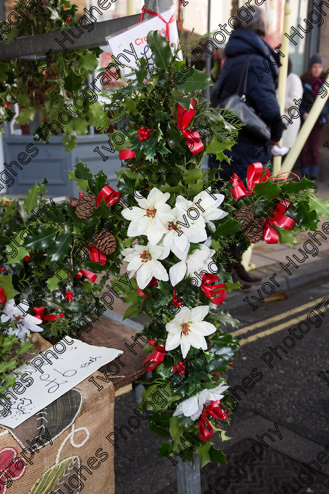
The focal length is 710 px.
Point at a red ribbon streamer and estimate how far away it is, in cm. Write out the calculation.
Pixel: (184, 124)
Endpoints: (181, 104), (197, 153)
Size in the image = √((197 − 181)² + (153 − 104)²) = 52 px
True size ≈ 8.8 cm
Distance from the camera = focal length × true size ÷ size in the image = 710 × 8.8 ÷ 52 = 120.2 cm
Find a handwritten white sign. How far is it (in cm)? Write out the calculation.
Pixel: (138, 42)
Endpoints: (112, 59), (174, 20)
Size in the image = √((174 − 112)² + (59 − 20)²) = 73 px
True size ≈ 13.1 cm
Distance from the camera = focal length × true size ÷ size in the image = 710 × 13.1 ÷ 73 = 127.4 cm
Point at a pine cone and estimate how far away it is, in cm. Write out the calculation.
Pixel: (249, 224)
Endpoints: (242, 206), (257, 242)
Size in the image = √((257 − 242)² + (242 − 206)²) = 39 px
True size ≈ 6.8 cm
Distance from the camera = focal length × true size ÷ size in the image = 710 × 6.8 ÷ 39 = 123.8 cm
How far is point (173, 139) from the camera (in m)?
1.22
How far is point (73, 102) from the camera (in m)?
1.61
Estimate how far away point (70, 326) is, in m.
1.46
